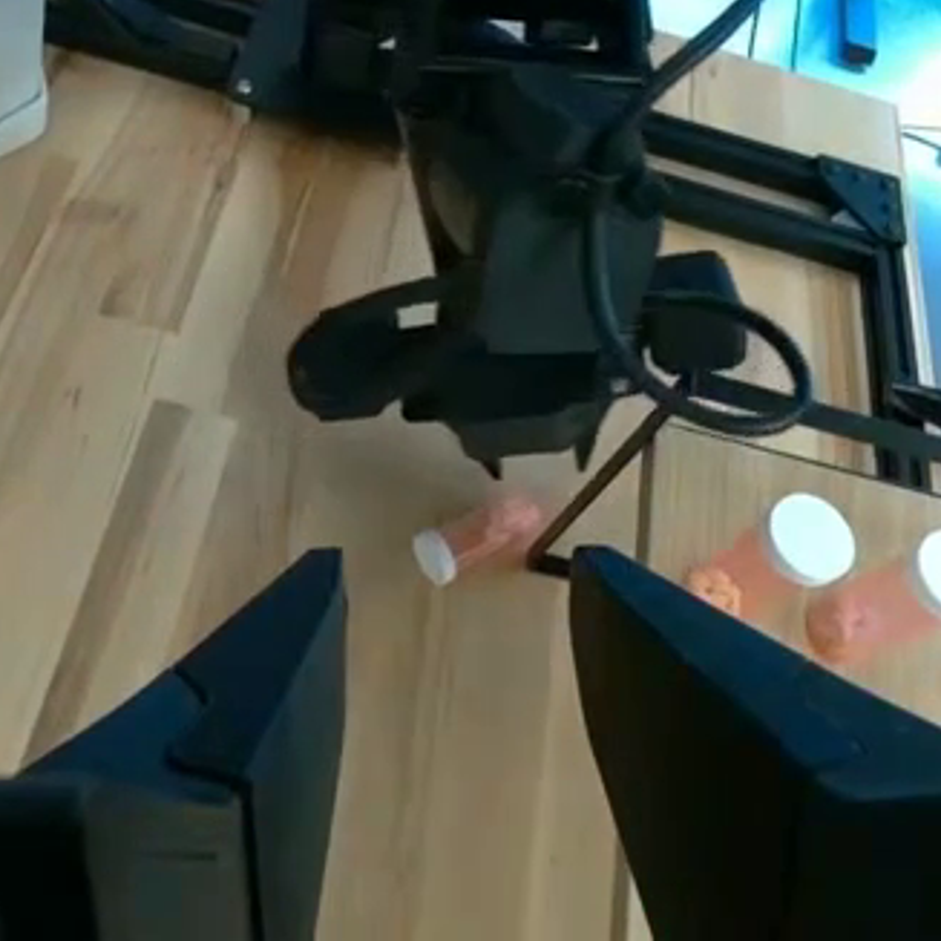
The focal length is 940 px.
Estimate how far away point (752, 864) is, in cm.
6.5
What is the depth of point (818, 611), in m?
0.31
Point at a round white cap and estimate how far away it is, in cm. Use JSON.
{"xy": [810, 533], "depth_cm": 26.7}
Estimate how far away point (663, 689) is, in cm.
7.9
